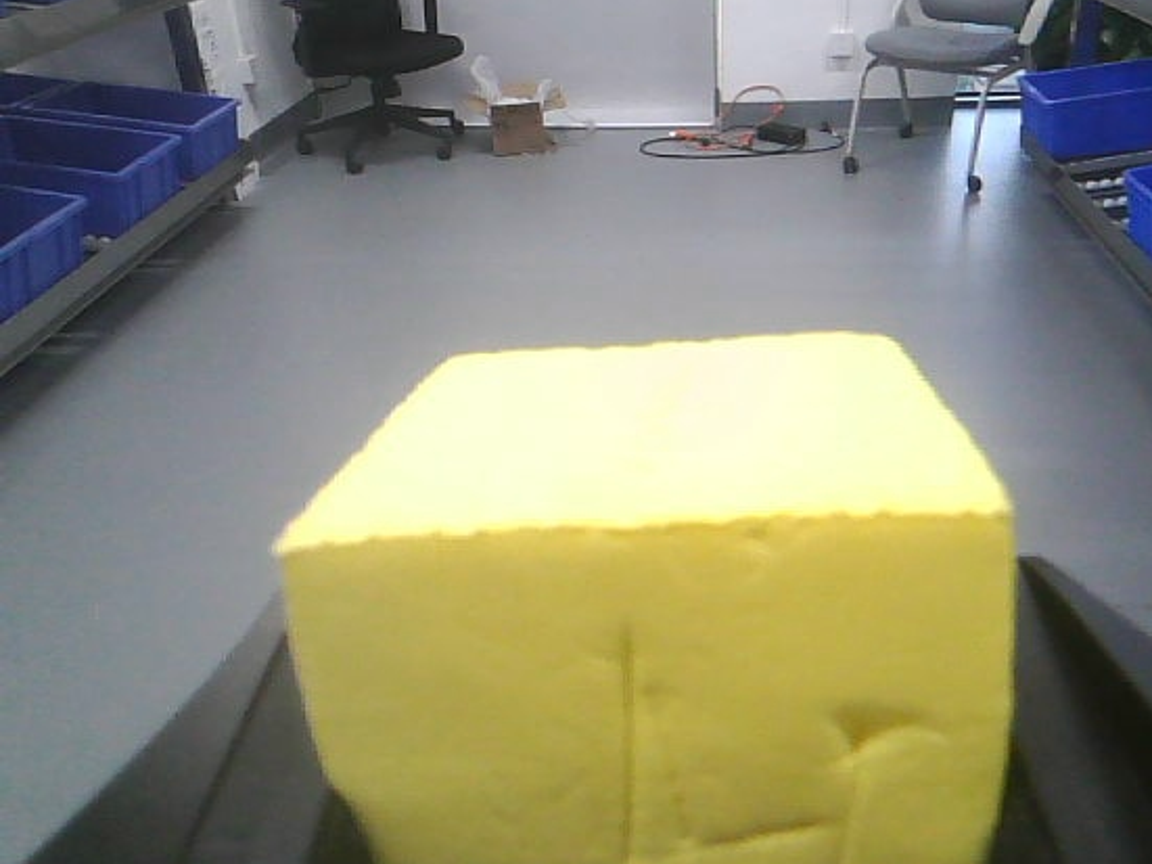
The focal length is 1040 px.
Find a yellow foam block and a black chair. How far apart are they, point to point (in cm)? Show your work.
Yellow foam block: at (651, 593), depth ≈ 7.6 cm
Black chair: at (356, 7), depth ≈ 380.2 cm
Difference across the image ≈ 168.7 cm
Depth difference = 380.2 − 7.6 = 372.6 cm
Distance = √(difference across the image² + depth difference²) = √(168.7² + 372.6²) = 409.0 cm
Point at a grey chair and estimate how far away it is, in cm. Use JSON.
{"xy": [954, 7], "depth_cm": 356.6}
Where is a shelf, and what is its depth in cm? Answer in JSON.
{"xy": [126, 258], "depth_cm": 258.9}
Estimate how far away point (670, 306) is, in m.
2.596
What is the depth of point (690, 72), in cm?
400.9
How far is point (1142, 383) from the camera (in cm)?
212.3
